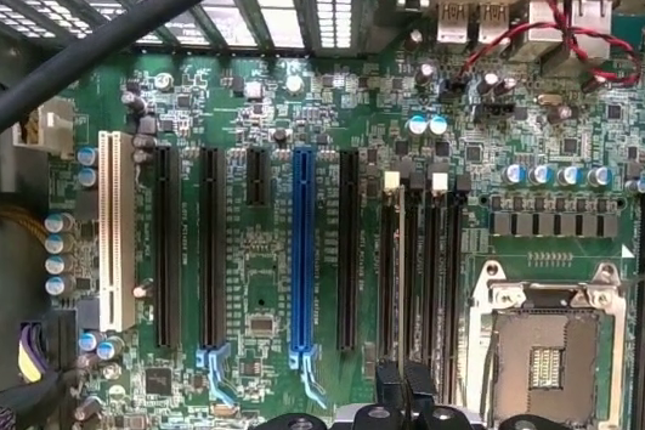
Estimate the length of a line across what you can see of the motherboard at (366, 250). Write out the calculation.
True span ≈ 27.3 cm
Edge pixels: (49, 278), (641, 227)
Apparent span = sqrt((641 - 49)^2 + (278 - 227)^2) = 594 px
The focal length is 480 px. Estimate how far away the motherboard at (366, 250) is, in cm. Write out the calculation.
Depth = focal length * true span / apparent span = 480 * 27.3 / 594 = 22.1 cm
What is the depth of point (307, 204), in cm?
21.4
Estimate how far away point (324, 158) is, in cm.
22.0
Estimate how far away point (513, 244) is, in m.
0.226
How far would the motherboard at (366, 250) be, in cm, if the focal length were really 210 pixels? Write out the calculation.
Depth = focal length * true span / apparent span = 210 * 27.3 / 594 = 9.7 cm
